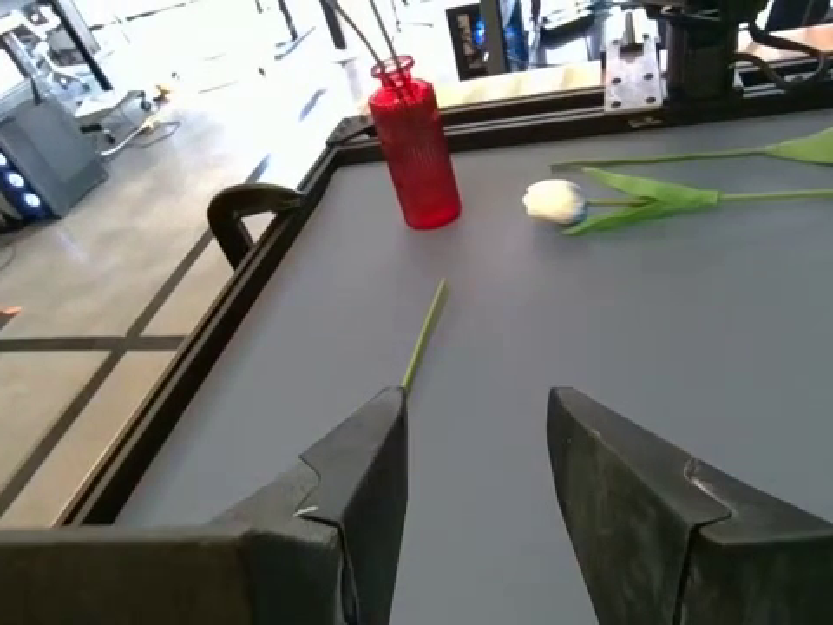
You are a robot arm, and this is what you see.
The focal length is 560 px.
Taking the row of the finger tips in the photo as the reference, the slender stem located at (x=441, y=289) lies above it.
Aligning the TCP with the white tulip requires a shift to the right.
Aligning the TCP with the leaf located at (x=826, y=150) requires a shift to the right.
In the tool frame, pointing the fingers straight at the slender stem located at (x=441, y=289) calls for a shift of 0.1 cm to the right and 6.8 cm down.
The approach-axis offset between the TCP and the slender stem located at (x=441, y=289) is 30.6 cm.
